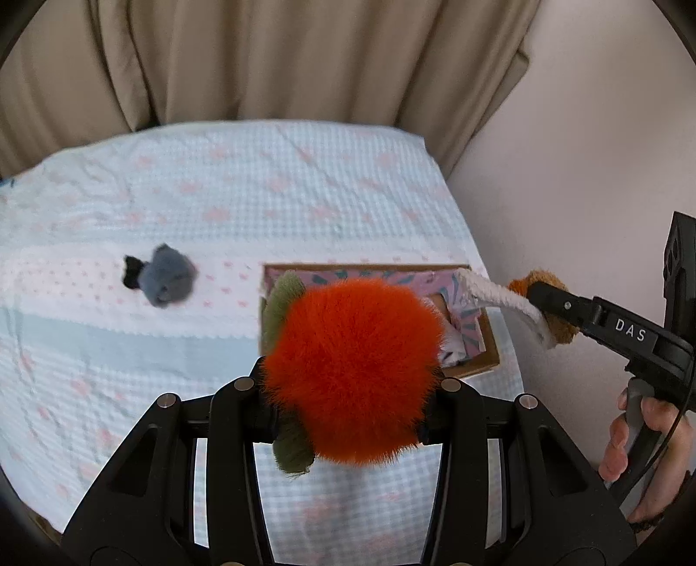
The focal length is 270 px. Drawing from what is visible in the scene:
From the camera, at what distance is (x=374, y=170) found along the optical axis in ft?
1.977

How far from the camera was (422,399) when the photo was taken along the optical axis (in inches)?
2.83

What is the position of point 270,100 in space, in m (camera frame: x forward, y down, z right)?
(0.646, -0.482, -0.224)

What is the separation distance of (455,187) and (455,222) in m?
0.343

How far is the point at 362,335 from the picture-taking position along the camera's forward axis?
7.8 centimetres

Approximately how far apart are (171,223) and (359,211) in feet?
1.259

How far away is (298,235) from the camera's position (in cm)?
48.1

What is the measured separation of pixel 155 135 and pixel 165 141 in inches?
3.07

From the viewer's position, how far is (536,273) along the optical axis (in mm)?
164

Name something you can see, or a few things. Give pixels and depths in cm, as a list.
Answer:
- orange pompom (352,370): 7.2 cm
- bed (261,196): 50.6 cm
- grey toy (167,278): 33.0 cm

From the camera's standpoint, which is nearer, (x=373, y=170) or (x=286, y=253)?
(x=286, y=253)

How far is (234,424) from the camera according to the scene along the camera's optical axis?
58mm

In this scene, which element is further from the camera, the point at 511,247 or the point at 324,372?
the point at 511,247

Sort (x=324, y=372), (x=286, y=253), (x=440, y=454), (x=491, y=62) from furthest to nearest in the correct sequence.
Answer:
(x=491, y=62) → (x=286, y=253) → (x=440, y=454) → (x=324, y=372)

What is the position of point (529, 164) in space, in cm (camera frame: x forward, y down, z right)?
(53.4, -26.4, 46.4)

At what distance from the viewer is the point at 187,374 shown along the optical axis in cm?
32.3

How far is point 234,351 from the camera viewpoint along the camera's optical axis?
0.360 metres

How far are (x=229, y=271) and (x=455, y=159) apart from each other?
2.526 ft
